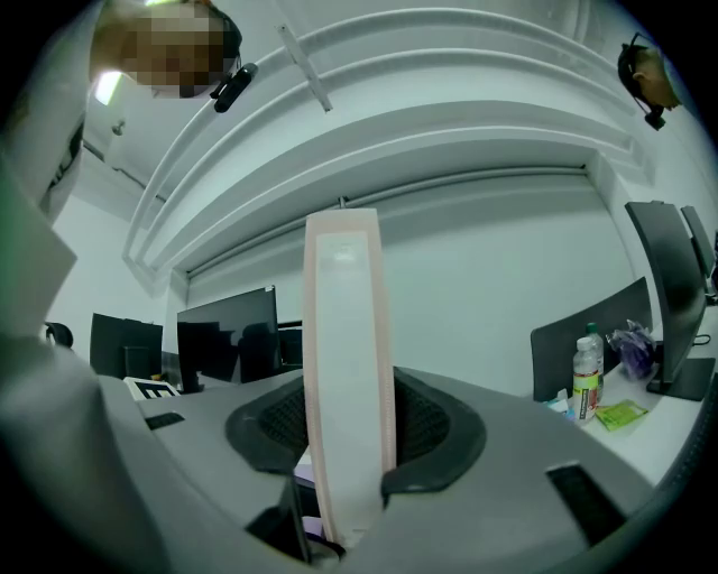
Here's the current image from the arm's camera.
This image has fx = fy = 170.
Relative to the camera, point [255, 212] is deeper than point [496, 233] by 24.2 centimetres.
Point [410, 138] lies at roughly 63.0 centimetres from the camera.
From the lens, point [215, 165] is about 68.1 centimetres away.
